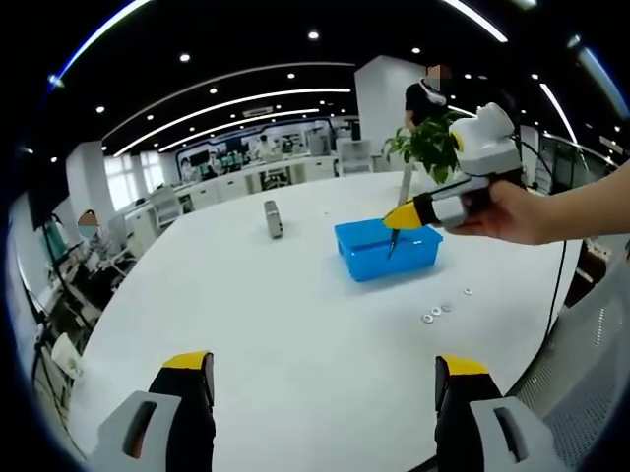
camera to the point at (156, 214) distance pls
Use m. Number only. 2.095
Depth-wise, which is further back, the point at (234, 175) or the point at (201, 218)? point at (234, 175)
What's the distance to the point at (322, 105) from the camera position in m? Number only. 4.499
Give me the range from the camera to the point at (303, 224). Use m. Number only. 0.550
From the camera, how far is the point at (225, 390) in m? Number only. 0.176
